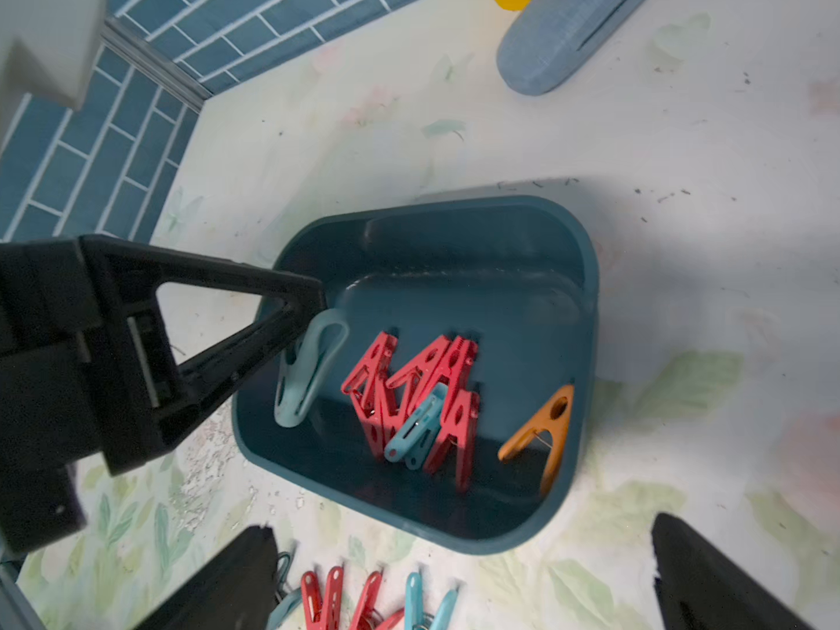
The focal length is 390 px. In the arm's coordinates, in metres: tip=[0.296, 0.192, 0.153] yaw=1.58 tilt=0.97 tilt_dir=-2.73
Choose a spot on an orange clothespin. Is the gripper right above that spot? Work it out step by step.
Orange clothespin: pixel (549, 421)
Going straight down, the gripper lands at: (552, 521)
Offset right in the image ≈ -0.012 m
Offset up in the image ≈ 0.045 m
Image right, in the arm's axes = (cos(yaw), sin(yaw)) = (cos(1.58), sin(1.58)) = (-0.009, 1.000)
Image up, in the arm's axes = (-sin(yaw), cos(yaw)) = (-1.000, -0.009)
Move = offset right × image right + offset up × image up = -0.012 × (-0.009, 1.000) + 0.045 × (-1.000, -0.009) = (-0.045, -0.012) m
Target = tip + move = (0.296, 0.192) + (-0.045, -0.012) = (0.251, 0.180) m
Length of the move = √((-0.045)² + (-0.012)²) = 0.047 m
Lined up (within 0.02 m)? 0.047 ≥ 0.02, so no
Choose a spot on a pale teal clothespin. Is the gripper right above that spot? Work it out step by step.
Pale teal clothespin: pixel (410, 445)
Going straight down, the gripper lands at: (552, 521)
Offset right in the image ≈ -0.101 m
Offset up in the image ≈ 0.036 m
Image right, in the arm's axes = (cos(yaw), sin(yaw)) = (cos(1.58), sin(1.58)) = (-0.009, 1.000)
Image up, in the arm's axes = (-sin(yaw), cos(yaw)) = (-1.000, -0.009)
Move = offset right × image right + offset up × image up = -0.101 × (-0.009, 1.000) + 0.036 × (-1.000, -0.009) = (-0.035, -0.101) m
Target = tip + move = (0.296, 0.192) + (-0.035, -0.101) = (0.261, 0.091) m
Length of the move = √((-0.035)² + (-0.101)²) = 0.107 m
Lined up (within 0.02 m)? 0.107 ≥ 0.02, so no
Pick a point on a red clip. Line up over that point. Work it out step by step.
Red clip: pixel (461, 413)
Going straight down, the gripper lands at: (552, 521)
Offset right in the image ≈ -0.072 m
Offset up in the image ≈ 0.054 m
Image right, in the arm's axes = (cos(yaw), sin(yaw)) = (cos(1.58), sin(1.58)) = (-0.009, 1.000)
Image up, in the arm's axes = (-sin(yaw), cos(yaw)) = (-1.000, -0.009)
Move = offset right × image right + offset up × image up = -0.072 × (-0.009, 1.000) + 0.054 × (-1.000, -0.009) = (-0.053, -0.072) m
Target = tip + move = (0.296, 0.192) + (-0.053, -0.072) = (0.243, 0.120) m
Length of the move = √((-0.053)² + (-0.072)²) = 0.089 m
Lined up before the move (within 0.02 m)? 0.089 ≥ 0.02, so no
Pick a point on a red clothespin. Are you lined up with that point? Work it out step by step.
Red clothespin: pixel (322, 609)
Going straight down, the gripper lands at: (552, 521)
Offset right in the image ≈ -0.183 m
Offset up in the image ≈ -0.059 m
Image right, in the arm's axes = (cos(yaw), sin(yaw)) = (cos(1.58), sin(1.58)) = (-0.009, 1.000)
Image up, in the arm's axes = (-sin(yaw), cos(yaw)) = (-1.000, -0.009)
Move = offset right × image right + offset up × image up = -0.183 × (-0.009, 1.000) + (-0.059) × (-1.000, -0.009) = (0.061, -0.182) m
Target = tip + move = (0.296, 0.192) + (0.061, -0.182) = (0.357, 0.010) m
Length of the move = √(0.061² + (-0.182)²) = 0.192 m
Lined up (within 0.02 m)? 0.192 ≥ 0.02, so no
